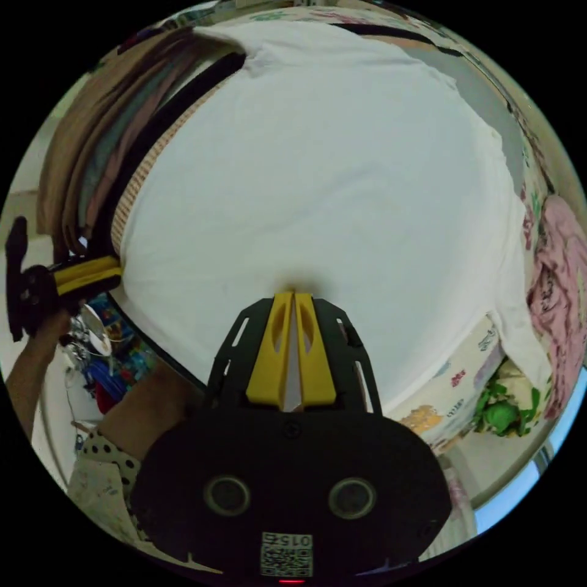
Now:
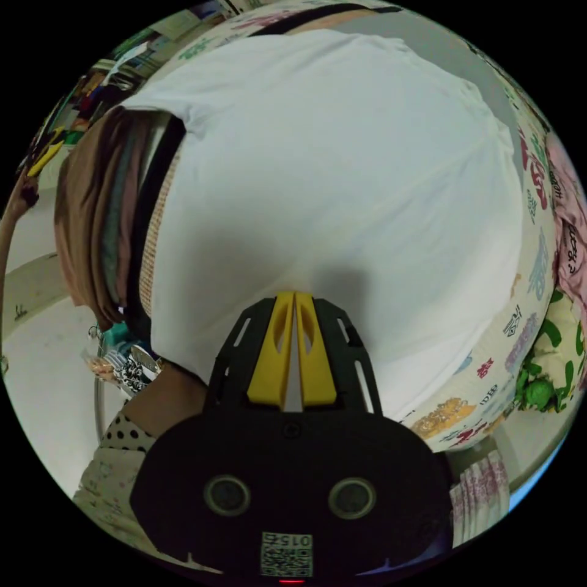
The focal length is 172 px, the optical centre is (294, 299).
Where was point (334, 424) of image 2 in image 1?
on the gripper
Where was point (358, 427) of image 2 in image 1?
on the gripper
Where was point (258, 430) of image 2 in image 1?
on the gripper
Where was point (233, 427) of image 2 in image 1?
on the gripper
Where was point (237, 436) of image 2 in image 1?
on the gripper
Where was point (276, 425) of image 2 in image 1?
on the gripper
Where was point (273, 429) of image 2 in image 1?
on the gripper
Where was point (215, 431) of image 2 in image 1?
on the gripper
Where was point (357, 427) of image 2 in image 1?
on the gripper
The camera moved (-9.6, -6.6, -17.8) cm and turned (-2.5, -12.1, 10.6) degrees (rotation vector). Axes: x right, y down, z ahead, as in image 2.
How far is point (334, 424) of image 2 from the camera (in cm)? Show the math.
Match in image 1: it moves with the camera, so can't triangulate
Estimated depth ≈ 4.6 cm
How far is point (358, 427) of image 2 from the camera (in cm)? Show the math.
Match in image 1: it moves with the camera, so can't triangulate
Estimated depth ≈ 4.5 cm
